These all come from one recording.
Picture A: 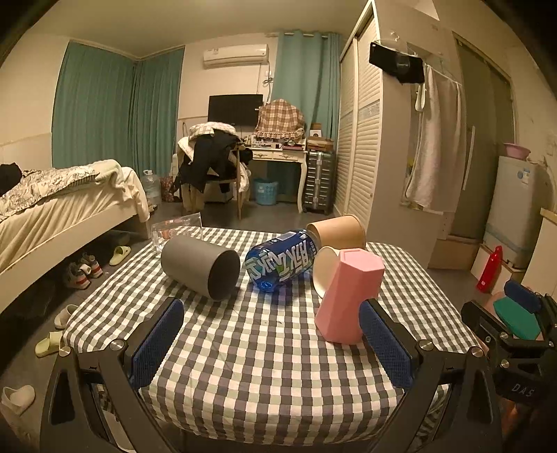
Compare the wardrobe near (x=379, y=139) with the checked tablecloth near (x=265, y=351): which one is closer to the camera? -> The checked tablecloth.
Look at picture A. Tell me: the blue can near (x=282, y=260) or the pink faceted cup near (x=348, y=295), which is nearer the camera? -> The pink faceted cup.
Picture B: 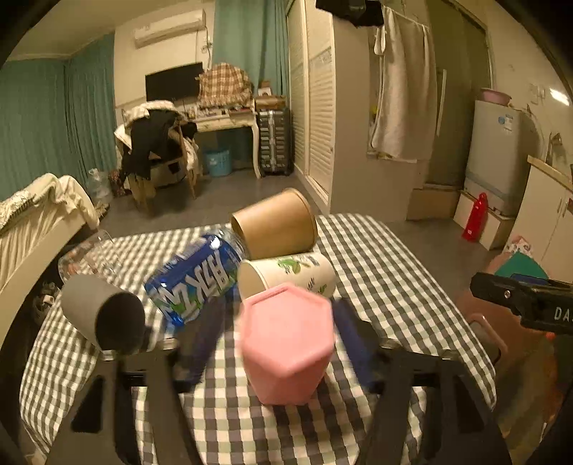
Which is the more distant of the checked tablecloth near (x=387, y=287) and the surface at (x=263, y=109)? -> The surface at (x=263, y=109).
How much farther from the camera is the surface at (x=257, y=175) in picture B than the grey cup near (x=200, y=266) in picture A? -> 1.991 meters.
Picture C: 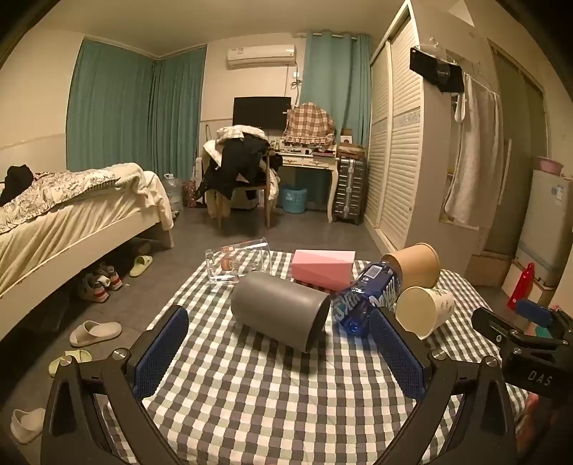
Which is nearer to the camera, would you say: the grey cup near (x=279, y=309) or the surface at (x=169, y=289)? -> The grey cup near (x=279, y=309).
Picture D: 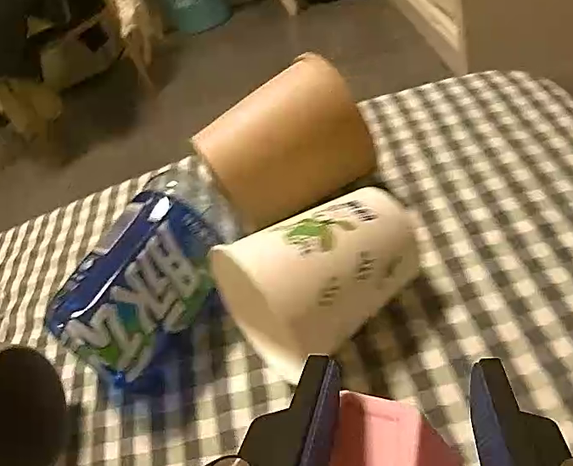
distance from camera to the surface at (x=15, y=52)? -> 1.400 meters.
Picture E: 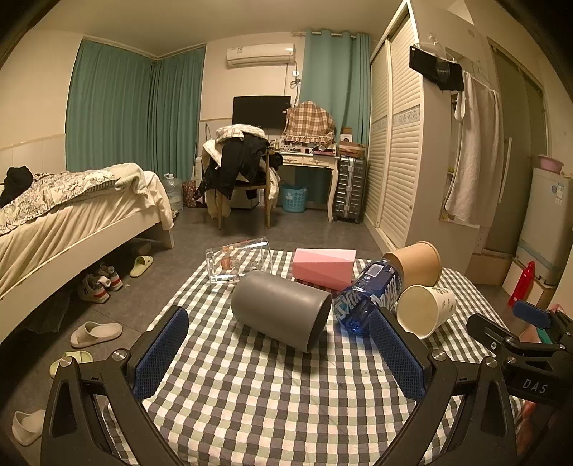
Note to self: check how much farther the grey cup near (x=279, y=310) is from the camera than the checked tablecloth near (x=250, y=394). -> 0.043 meters.
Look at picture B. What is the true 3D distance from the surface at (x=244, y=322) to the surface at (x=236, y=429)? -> 0.105 meters.
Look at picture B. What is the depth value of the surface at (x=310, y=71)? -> 1.371 meters.
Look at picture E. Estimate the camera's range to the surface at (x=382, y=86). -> 1.582 meters.
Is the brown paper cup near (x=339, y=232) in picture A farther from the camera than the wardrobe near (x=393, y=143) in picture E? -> No.
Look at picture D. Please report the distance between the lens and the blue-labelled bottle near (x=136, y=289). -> 0.240 meters.
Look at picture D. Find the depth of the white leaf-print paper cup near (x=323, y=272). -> 0.212 meters.
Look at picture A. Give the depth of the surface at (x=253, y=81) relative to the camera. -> 2.250 meters.
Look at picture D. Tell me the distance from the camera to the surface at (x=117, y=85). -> 2.204 meters.
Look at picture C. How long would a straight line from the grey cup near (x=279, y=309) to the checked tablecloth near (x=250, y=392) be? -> 0.090 meters.
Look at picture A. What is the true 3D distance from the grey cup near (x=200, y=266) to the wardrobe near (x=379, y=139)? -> 1.244 meters.
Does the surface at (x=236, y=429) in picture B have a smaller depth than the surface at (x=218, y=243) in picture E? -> Yes.
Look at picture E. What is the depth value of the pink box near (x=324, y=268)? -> 0.327 meters.
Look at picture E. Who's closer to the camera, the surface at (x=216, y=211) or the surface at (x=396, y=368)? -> The surface at (x=396, y=368).
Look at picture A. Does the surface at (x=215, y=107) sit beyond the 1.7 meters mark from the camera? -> Yes.
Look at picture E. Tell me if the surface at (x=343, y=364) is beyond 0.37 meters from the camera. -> No.
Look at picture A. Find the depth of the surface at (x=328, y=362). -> 0.188 meters.
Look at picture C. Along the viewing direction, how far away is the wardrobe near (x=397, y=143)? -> 1.463 meters.
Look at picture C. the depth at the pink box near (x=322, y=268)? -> 0.328 meters.
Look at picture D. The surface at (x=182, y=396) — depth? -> 0.255 meters.
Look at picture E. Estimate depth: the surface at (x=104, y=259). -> 1.211 meters.
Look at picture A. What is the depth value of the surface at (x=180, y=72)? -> 2.268 meters.
